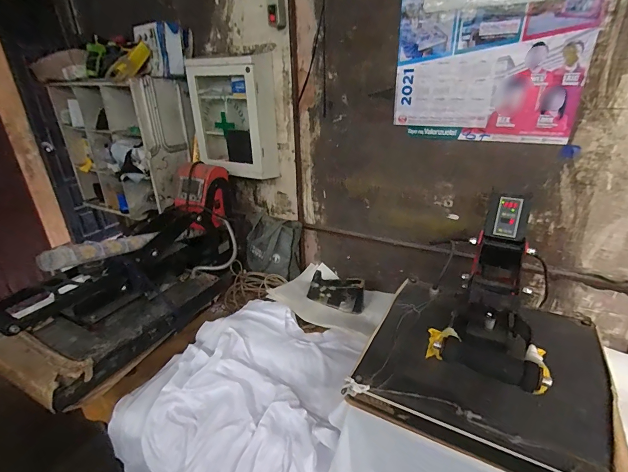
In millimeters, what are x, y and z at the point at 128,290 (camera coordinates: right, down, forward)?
(-541, 159, 974)

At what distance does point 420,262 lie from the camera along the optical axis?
1151 millimetres

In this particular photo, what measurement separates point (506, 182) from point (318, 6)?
29.66 inches

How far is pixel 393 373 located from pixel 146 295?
768 mm

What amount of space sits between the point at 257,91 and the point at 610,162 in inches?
39.79

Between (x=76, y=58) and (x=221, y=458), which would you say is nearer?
(x=221, y=458)

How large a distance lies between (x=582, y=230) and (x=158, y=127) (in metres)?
1.412

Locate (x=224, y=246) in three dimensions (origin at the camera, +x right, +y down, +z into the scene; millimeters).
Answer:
(-340, 38, 1268)

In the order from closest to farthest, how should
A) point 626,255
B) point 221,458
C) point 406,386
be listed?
point 406,386 < point 221,458 < point 626,255

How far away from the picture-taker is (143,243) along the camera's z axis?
1032 millimetres

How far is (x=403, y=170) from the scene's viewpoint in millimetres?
1091

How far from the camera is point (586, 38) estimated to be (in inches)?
30.29

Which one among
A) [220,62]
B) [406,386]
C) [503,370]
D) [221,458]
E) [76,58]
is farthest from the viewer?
[76,58]

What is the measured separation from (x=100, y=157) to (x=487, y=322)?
157.0cm

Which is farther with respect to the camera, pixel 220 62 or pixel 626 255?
pixel 220 62

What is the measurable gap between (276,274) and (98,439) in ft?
3.643

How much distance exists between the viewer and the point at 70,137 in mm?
1443

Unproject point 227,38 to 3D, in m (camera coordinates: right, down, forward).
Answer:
(-0.306, -0.695, 1.175)

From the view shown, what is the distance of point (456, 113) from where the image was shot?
94.5 cm

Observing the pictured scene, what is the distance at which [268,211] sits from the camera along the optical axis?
4.640ft

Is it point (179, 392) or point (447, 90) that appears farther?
point (447, 90)

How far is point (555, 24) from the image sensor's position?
78.9cm

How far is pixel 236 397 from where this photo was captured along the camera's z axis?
0.810 metres
